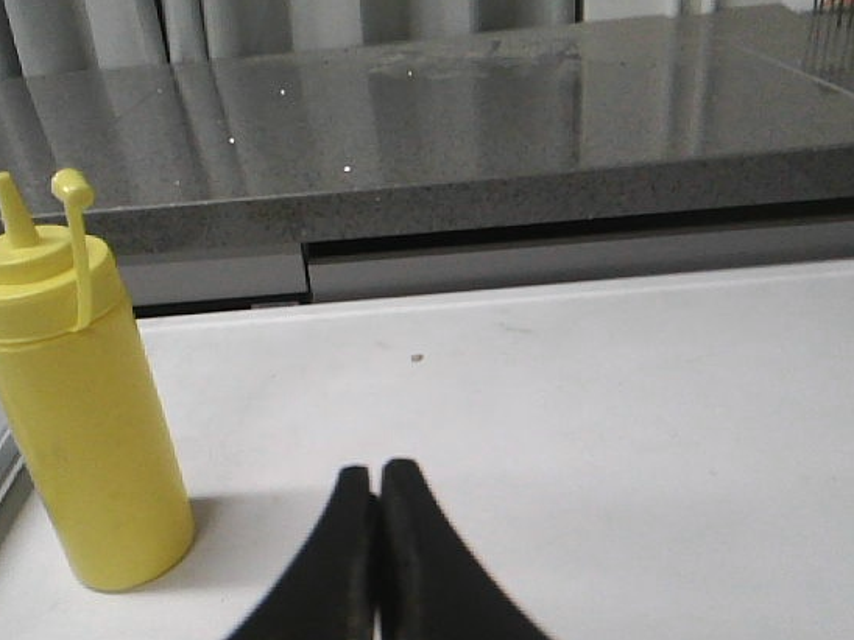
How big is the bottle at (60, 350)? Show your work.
Physical size ≈ 19.9 cm
Endpoints: (1, 174), (138, 584)
Size in pixels = √((138 - 1)² + (584 - 174)²) = 432 px
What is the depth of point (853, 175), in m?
0.539
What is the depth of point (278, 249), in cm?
59.6
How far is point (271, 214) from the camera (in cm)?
56.5
